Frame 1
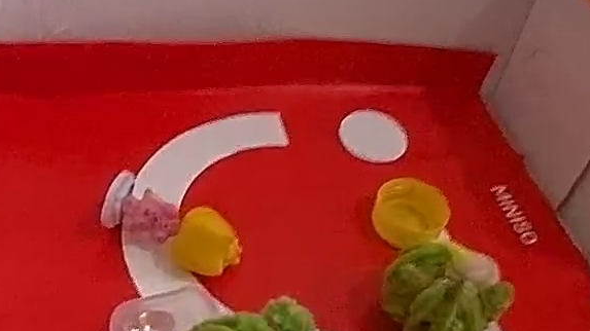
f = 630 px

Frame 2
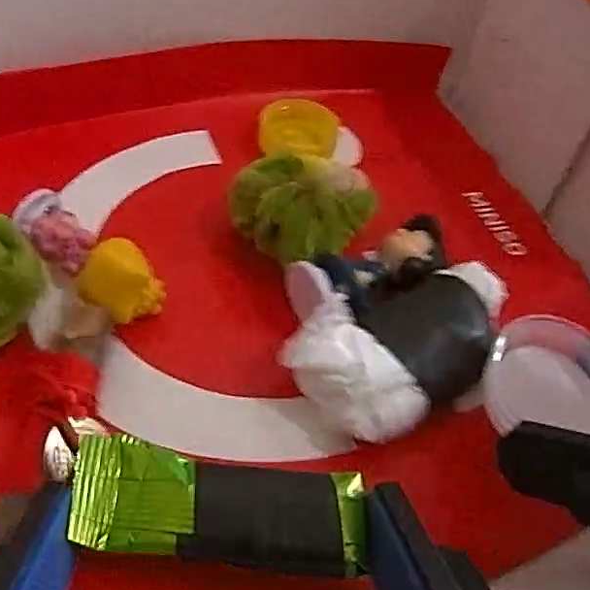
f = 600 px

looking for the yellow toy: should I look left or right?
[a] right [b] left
[b] left

